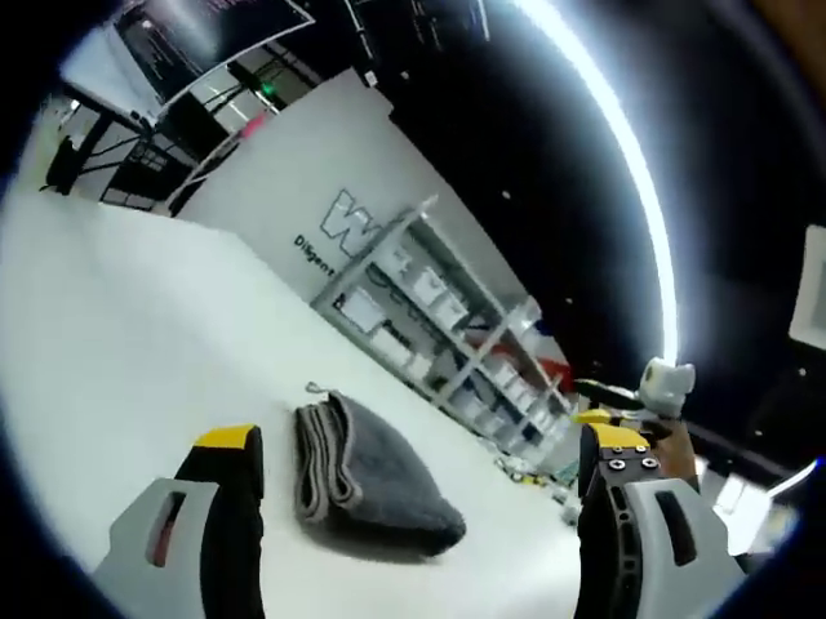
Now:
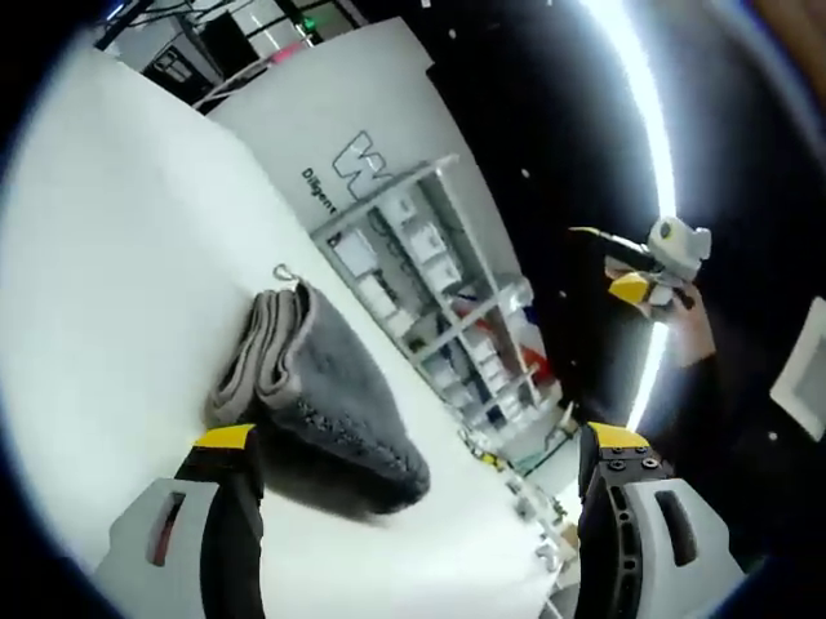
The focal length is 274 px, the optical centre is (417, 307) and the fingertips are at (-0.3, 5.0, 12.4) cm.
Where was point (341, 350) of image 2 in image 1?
[381, 449]
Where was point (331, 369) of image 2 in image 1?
[377, 467]
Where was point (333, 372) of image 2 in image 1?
[379, 469]
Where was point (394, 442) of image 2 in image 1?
[434, 508]
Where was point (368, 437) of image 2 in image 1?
[415, 511]
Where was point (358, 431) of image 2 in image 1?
[407, 509]
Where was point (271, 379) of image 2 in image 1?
[339, 489]
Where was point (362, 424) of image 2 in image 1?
[408, 503]
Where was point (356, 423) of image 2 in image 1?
[405, 503]
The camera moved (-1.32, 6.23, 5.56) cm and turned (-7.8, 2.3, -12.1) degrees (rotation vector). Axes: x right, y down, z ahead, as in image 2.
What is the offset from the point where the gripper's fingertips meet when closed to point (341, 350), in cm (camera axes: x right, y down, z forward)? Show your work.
Match in image 1: (381, 449)
Lens distortion: too large to triangulate
Depth ~ 21.1 cm
Right of the camera ~ -6.1 cm
Down from the camera ~ 3.4 cm
From the fingertips = (right, down, depth) - fingertips = (-6.1, 3.4, 21.1) - (-0.3, 5.0, 12.4) = (-5.8, -1.6, 8.7) cm
Between the fingers? no
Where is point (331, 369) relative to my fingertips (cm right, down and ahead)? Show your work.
Match in image 1: (377, 467)
Lens distortion: too large to triangulate
Depth ~ 17.6 cm
Right of the camera ~ -5.8 cm
Down from the camera ~ 4.2 cm
From the fingertips = (right, down, depth) - fingertips = (-5.8, 4.2, 17.6) - (-0.3, 5.0, 12.4) = (-5.5, -0.8, 5.2) cm
Between the fingers? no
